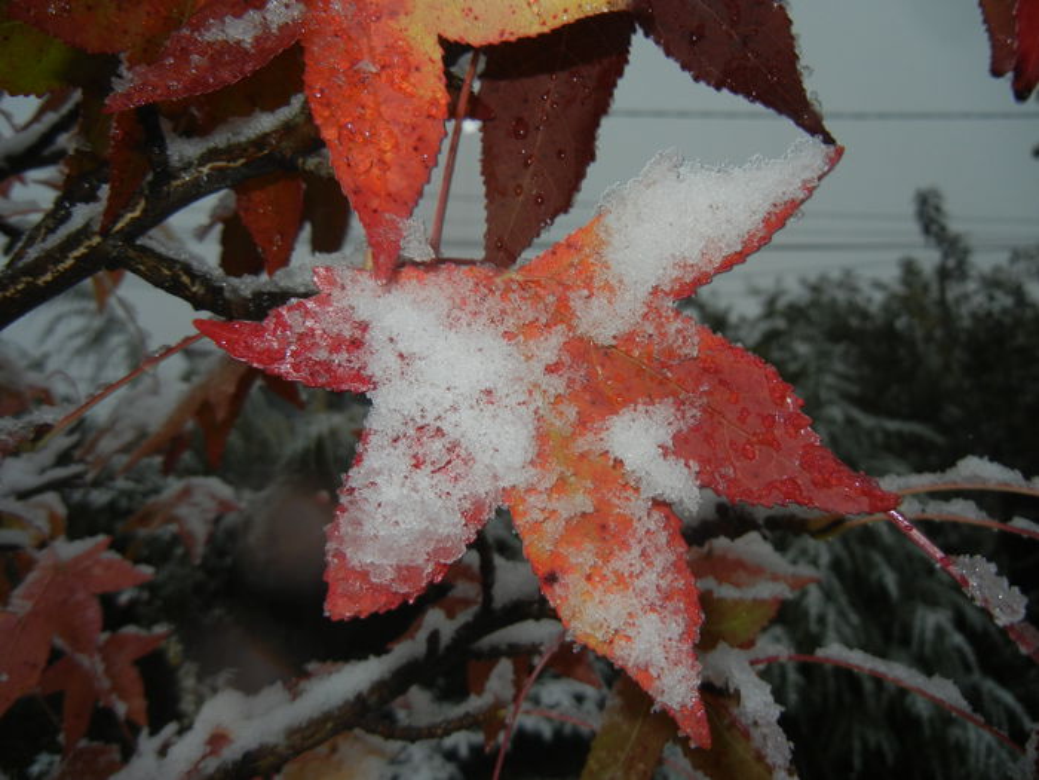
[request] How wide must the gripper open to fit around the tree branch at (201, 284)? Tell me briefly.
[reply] I'd estimate 0.009 m.
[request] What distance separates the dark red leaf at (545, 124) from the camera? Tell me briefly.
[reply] It's roughly 0.137 m from the lens.
